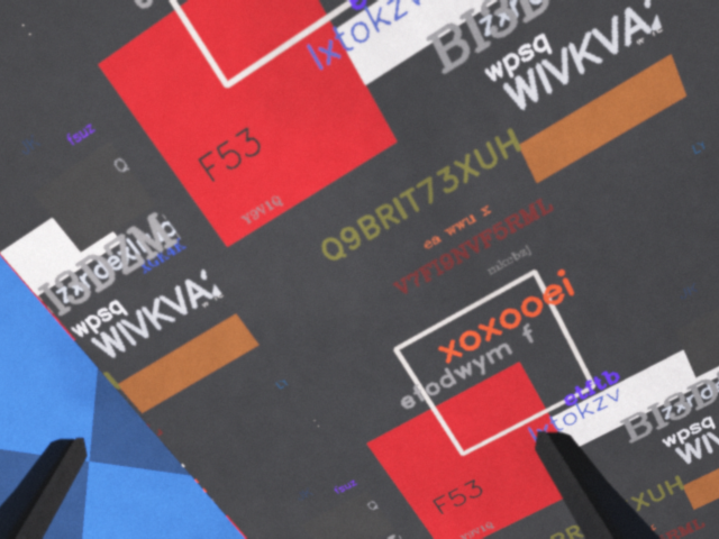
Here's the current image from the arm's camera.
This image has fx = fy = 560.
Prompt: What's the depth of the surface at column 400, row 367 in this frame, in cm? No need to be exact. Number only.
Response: 12

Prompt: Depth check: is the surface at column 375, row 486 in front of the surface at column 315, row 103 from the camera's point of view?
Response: No.

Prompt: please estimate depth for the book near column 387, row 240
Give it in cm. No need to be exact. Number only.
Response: 11

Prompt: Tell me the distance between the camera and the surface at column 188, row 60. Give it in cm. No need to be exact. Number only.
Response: 9

